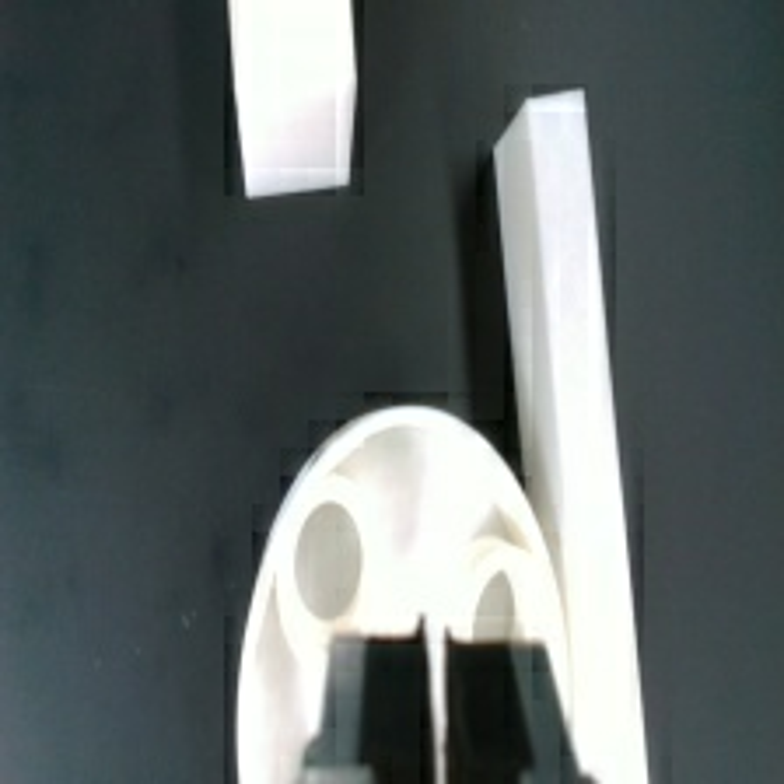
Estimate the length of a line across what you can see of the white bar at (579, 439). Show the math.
Actual span ≈ 3.3 cm
Opposite edges: (521, 445), (615, 436)
Span in the image = sqrt((615 - 521)^2 + (445 - 436)^2) = 94 px
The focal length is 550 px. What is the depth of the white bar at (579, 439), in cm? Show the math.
Depth = focal length * actual span / span in the image = 550 * 3.3 / 94 = 19.3 cm
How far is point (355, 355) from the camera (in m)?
0.199
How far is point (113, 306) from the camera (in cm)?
18.4
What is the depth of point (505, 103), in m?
0.215
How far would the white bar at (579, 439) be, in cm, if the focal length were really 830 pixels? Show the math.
Depth = focal length * actual span / span in the image = 830 * 3.3 / 94 = 29.1 cm
